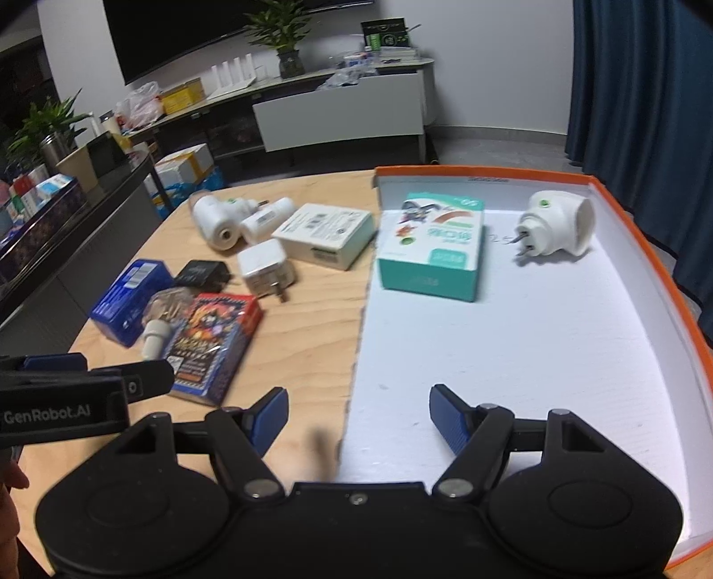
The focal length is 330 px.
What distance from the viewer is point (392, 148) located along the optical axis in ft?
4.374

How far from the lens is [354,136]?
101.7cm

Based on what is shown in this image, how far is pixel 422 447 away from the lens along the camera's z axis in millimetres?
162

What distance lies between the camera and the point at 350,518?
48mm

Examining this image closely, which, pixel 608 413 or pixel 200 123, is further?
pixel 200 123

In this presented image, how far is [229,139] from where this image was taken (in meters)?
1.211

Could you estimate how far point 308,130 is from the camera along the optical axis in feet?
3.343

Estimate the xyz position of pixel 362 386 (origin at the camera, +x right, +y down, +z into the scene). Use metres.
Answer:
(0.001, 0.043, 0.193)

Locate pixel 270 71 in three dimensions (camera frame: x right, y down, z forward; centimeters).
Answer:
(-40.9, -109.7, 116.8)

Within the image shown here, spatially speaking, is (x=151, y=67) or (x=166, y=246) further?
(x=151, y=67)

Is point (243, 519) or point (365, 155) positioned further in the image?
point (365, 155)

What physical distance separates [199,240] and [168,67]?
5.340 ft

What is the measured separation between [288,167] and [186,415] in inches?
55.80

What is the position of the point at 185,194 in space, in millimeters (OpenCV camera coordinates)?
(-665, -453, 1080)

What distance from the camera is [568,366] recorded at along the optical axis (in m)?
0.175

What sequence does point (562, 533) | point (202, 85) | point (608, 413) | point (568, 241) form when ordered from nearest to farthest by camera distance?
point (562, 533), point (608, 413), point (568, 241), point (202, 85)

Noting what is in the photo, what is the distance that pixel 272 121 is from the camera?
3.295 ft

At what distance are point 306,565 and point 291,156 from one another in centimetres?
155.1

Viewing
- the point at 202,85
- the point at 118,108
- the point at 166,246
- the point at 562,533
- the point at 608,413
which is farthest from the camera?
the point at 202,85

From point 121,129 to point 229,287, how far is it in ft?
5.492

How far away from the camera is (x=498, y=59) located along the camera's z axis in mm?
1015

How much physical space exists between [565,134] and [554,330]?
156.0 centimetres

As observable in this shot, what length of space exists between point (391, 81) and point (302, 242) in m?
0.882
